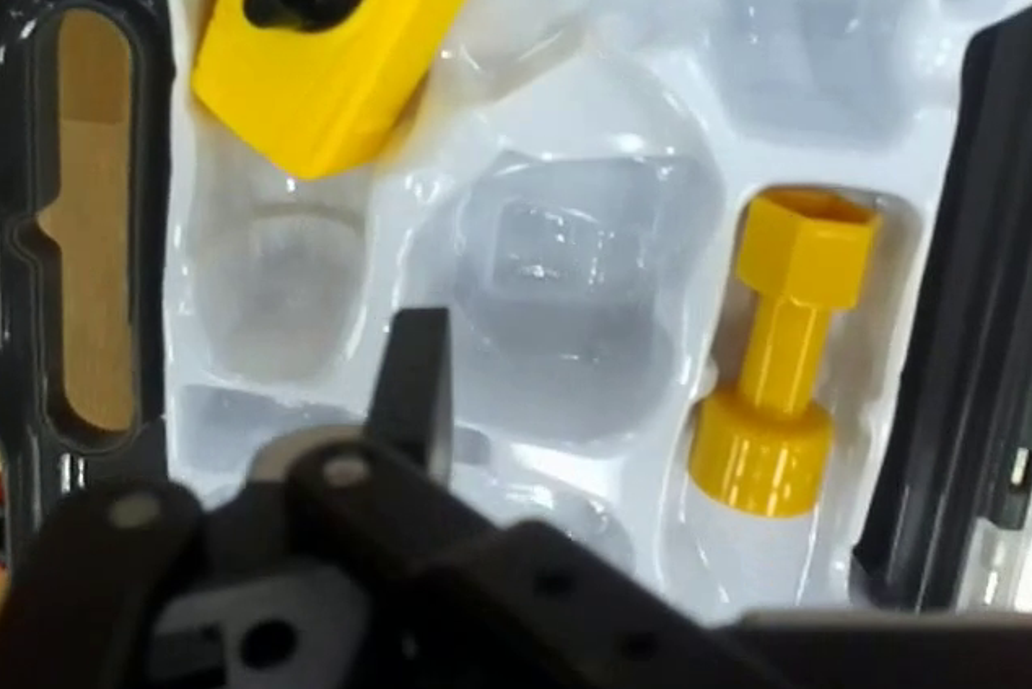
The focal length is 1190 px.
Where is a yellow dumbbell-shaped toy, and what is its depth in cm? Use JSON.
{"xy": [764, 427], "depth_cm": 24.5}
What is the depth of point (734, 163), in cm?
23.3
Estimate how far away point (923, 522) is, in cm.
25.8
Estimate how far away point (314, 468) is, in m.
0.12
